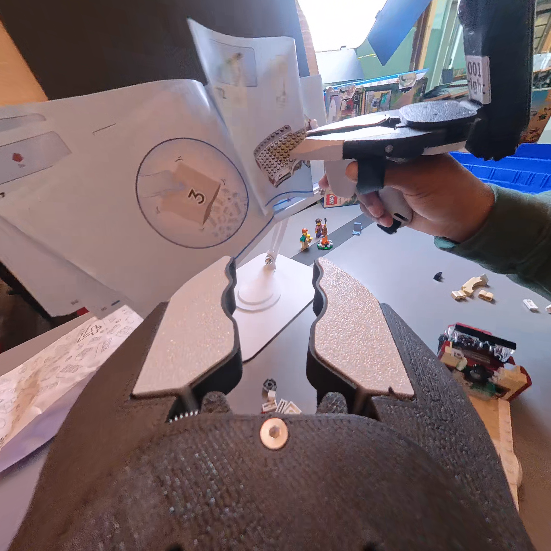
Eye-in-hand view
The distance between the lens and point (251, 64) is 20 cm.
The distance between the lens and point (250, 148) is 22 cm.
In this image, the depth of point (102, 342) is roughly 29 cm.
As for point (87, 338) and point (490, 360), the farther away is point (87, 338).
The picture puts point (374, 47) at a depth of 54 cm.
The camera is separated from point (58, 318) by 149 cm.
